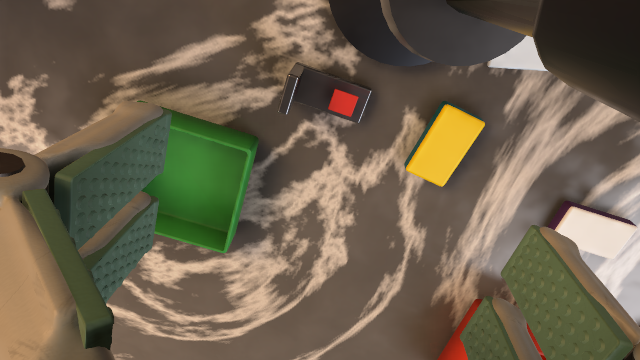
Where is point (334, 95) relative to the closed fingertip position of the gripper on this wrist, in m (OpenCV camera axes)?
(0.007, -0.078, 0.163)

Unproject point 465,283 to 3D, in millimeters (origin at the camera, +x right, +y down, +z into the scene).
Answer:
(134, 95, 383)

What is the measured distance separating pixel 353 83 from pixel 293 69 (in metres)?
0.048

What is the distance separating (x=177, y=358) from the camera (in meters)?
0.455

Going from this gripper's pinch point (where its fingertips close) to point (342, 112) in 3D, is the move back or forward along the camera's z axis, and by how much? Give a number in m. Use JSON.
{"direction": "forward", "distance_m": 0.168}

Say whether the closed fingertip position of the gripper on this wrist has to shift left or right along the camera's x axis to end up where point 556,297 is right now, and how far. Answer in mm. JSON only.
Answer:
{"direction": "right", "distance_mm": 58}

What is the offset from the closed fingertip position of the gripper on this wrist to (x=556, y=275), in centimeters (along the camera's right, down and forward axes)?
(5.9, 0.7, -2.5)

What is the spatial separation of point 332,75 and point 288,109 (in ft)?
0.160

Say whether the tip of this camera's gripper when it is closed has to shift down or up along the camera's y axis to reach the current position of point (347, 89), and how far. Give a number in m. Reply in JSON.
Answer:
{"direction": "up", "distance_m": 0.084}

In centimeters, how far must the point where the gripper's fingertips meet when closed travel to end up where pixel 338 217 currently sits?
22.8

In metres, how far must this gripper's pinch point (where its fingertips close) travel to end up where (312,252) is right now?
0.250

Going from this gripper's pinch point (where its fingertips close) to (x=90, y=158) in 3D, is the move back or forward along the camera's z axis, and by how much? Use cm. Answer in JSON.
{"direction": "back", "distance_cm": 4.8}

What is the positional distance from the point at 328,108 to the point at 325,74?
0.025 metres

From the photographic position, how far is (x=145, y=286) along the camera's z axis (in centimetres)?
41.3

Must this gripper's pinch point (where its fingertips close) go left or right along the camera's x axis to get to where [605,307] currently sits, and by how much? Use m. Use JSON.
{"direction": "right", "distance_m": 0.063}

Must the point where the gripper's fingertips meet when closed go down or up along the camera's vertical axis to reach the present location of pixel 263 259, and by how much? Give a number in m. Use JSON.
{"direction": "down", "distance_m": 0.056}

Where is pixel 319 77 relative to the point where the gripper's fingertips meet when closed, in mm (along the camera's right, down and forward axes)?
(-4, -92, 167)

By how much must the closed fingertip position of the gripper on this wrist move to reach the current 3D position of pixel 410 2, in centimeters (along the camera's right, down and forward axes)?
(2.6, -7.6, 0.1)

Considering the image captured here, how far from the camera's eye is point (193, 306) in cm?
42.0

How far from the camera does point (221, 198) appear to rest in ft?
1.177
